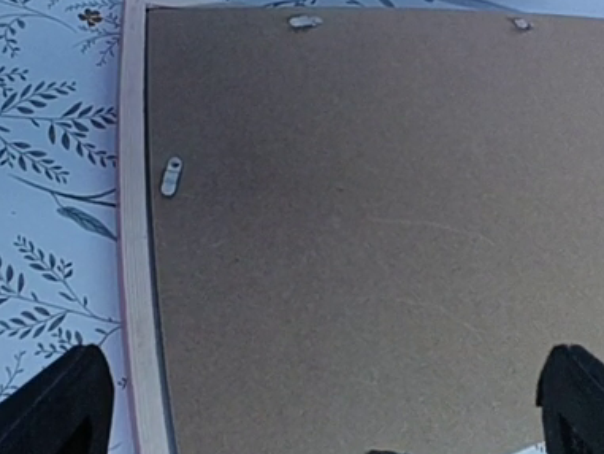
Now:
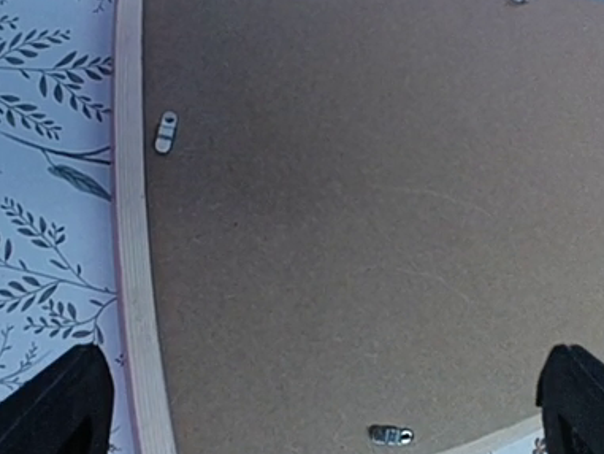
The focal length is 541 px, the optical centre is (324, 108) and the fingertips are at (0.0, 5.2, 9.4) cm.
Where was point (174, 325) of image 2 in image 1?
[178, 354]
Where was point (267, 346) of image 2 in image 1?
[266, 374]
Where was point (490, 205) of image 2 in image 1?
[494, 233]
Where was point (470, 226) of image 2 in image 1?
[472, 255]
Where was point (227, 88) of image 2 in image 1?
[229, 132]
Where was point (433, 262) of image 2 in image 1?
[434, 292]
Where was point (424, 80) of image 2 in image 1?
[425, 113]
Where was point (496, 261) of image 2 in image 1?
[501, 288]
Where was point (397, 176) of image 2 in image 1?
[397, 209]
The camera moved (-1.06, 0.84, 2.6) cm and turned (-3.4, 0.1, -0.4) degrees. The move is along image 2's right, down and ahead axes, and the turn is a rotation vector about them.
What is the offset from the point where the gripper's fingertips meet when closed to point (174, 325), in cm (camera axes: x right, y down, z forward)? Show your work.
Same point in image 1: (178, 354)
Lens distortion: too large to triangulate
Depth by eye ≈ 22.6 cm
Right of the camera ≈ -6.8 cm
Down from the camera ≈ 9.8 cm
From the fingertips = (right, down, depth) - fingertips = (-6.8, 9.8, 22.6) - (0.0, 5.2, 9.4) = (-6.8, 4.6, 13.2) cm
If I closed now, would that point be between the fingertips? no
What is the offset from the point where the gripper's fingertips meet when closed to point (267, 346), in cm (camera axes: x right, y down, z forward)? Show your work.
Same point in image 1: (266, 374)
Lens distortion: too large to triangulate
Depth by eye ≈ 24.1 cm
Right of the camera ≈ -2.8 cm
Down from the camera ≈ 11.4 cm
From the fingertips = (right, down, depth) - fingertips = (-2.8, 11.4, 24.1) - (0.0, 5.2, 9.4) = (-2.8, 6.2, 14.7) cm
If I closed now, would that point be between the fingertips? no
